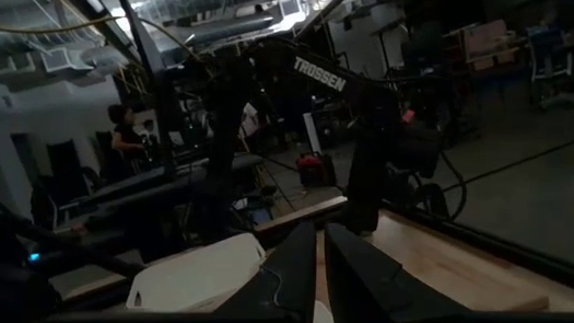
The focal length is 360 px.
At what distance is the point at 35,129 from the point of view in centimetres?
513.3

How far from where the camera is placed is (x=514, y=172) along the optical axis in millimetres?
3419

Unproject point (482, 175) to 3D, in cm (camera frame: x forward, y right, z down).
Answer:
(353.9, 197.0, 14.5)

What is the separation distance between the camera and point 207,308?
1.516 ft

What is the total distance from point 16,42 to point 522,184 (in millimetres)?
5851

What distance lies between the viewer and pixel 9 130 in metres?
5.111

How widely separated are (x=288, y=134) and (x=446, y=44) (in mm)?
2592

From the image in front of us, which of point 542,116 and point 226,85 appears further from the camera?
point 542,116

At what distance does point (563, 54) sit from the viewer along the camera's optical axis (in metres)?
4.520

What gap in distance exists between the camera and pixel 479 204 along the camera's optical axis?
2.982 metres

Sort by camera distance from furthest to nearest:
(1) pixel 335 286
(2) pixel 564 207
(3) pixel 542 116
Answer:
(3) pixel 542 116, (2) pixel 564 207, (1) pixel 335 286

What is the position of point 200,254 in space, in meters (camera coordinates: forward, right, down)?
(0.585, -0.144, 0.156)

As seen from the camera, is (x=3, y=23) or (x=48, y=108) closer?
(x=3, y=23)

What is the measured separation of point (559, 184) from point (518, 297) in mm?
3242

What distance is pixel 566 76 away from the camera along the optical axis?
453.3 cm

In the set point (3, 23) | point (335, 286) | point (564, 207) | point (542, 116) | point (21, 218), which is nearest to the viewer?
point (335, 286)

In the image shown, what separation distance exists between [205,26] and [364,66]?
252.1cm

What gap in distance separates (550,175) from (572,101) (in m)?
2.162

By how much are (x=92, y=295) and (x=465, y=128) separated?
529.3 centimetres

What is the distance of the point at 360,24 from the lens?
17.829 feet

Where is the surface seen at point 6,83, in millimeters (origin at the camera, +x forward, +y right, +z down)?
(5090, -4038, -1112)

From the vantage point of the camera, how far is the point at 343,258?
3.09 inches

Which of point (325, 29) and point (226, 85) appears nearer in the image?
point (226, 85)
